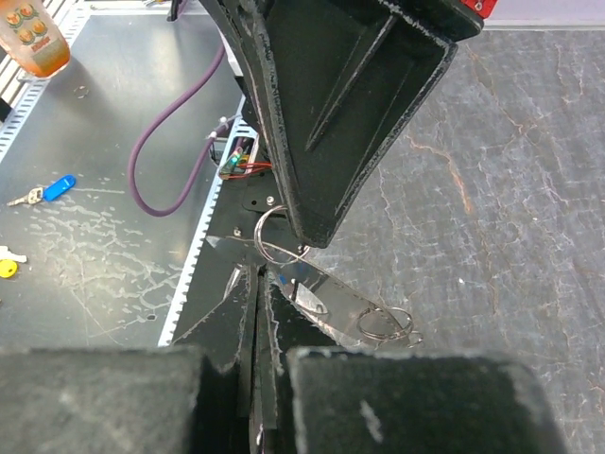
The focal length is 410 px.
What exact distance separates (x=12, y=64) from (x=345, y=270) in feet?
2.208

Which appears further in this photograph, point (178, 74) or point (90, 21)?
point (90, 21)

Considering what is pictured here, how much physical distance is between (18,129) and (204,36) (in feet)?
1.055

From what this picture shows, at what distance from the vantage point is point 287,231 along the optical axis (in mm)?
465

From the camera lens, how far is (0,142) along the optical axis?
1.872 feet

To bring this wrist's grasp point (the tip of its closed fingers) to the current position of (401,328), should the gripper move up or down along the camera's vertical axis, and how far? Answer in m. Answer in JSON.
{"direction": "down", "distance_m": 0.081}

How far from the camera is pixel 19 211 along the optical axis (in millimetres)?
509

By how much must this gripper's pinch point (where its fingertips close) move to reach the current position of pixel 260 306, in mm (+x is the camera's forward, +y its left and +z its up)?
(-45, -6, -3)

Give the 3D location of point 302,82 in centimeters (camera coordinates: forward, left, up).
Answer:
(13.4, 0.0, 4.7)

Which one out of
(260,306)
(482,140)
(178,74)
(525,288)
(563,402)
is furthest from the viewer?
(178,74)

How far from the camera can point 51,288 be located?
454 mm

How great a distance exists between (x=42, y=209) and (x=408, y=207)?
46.3 cm

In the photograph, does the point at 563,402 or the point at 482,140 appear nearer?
the point at 563,402

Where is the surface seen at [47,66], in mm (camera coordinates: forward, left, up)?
(606, 402, 254)

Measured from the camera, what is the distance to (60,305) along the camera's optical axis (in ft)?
1.453

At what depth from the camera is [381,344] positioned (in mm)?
400

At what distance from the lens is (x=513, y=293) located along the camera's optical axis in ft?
1.360

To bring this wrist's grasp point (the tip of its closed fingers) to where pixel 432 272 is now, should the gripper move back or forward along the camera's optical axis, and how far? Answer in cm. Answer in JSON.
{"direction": "forward", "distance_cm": 28.2}

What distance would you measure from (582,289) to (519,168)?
5.62 inches

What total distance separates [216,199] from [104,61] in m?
0.349

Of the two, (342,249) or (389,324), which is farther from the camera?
(342,249)

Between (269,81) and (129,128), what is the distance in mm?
502

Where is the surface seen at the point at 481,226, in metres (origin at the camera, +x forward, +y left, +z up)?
(0.449, -0.187, 0.000)

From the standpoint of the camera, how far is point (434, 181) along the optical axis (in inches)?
18.87

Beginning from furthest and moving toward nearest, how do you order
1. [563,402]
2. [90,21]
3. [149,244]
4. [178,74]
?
[90,21] → [178,74] → [149,244] → [563,402]

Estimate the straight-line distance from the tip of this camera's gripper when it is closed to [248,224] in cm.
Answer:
32.4

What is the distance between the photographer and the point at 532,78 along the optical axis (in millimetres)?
535
